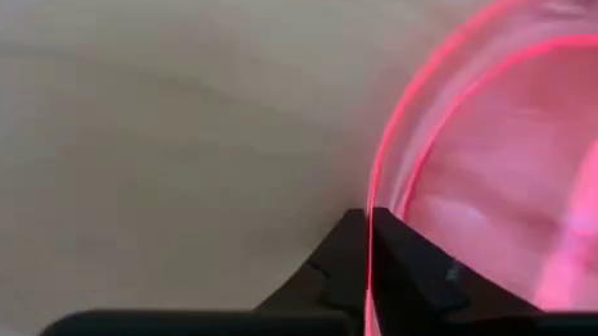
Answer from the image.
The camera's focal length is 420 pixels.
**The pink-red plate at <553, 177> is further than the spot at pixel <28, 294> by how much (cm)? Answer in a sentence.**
The gap is 4.0 cm.

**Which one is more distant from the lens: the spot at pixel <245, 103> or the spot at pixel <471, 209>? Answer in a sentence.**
The spot at pixel <471, 209> is the farther one.

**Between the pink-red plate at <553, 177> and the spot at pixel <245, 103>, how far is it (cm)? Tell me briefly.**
Just about 10.3 cm.

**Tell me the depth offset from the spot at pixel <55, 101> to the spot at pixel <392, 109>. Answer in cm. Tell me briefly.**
2.3 cm farther.

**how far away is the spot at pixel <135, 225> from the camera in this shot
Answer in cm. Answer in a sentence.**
I'd say 9.4 cm.

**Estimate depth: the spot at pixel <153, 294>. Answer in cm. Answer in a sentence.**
I'd say 9.8 cm.

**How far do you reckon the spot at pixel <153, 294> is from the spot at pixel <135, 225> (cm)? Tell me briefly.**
Somewhere around 1.7 cm.

